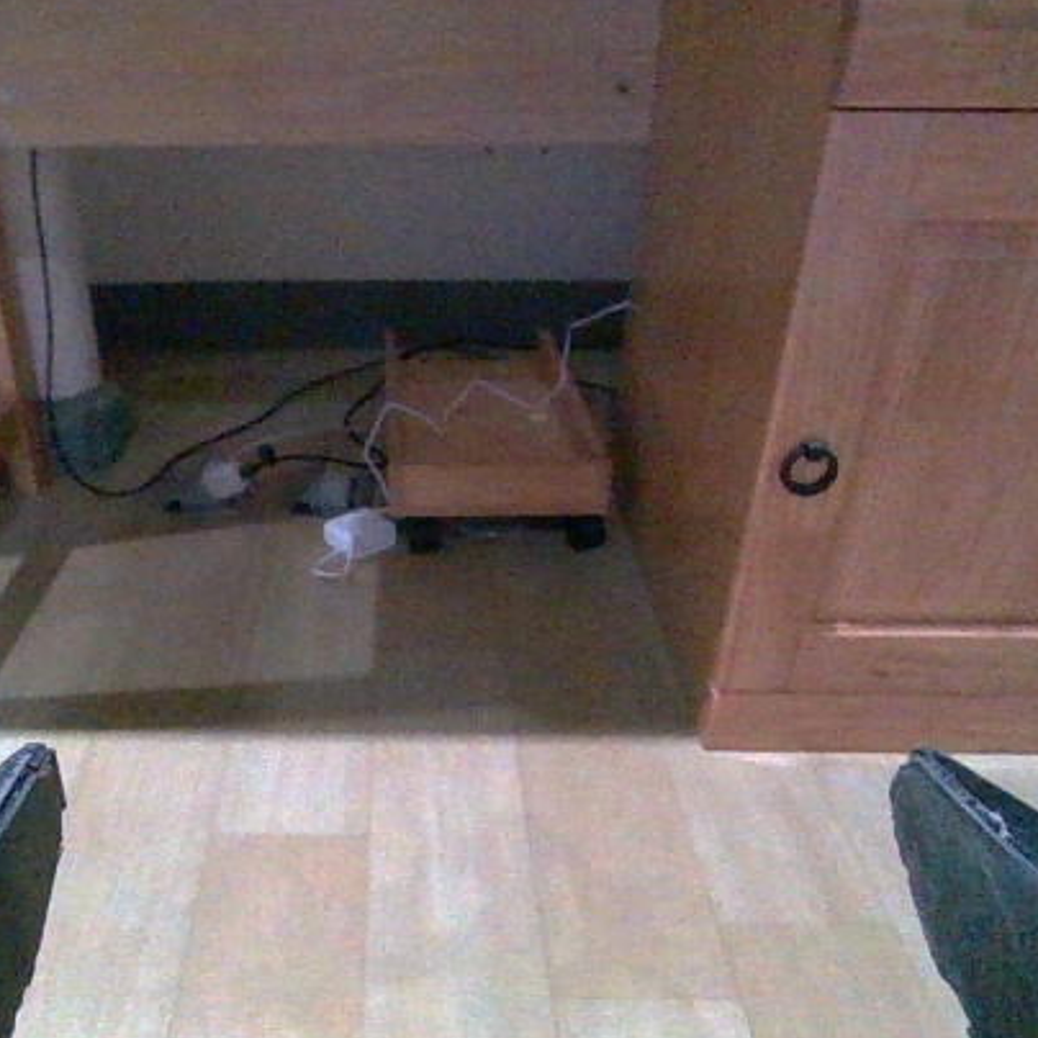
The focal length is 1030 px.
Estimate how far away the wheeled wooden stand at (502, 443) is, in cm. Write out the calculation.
Physical size ≈ 26.3 cm
Endpoints: (384, 443), (602, 443)
Size in the image = 602 - 384 = 218 px
Distance from the camera = focal length × physical size / size in the image = 1030 × 26.3 / 218 = 124.3 cm
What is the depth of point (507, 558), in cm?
118.9
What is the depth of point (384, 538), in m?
1.216
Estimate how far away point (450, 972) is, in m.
0.718
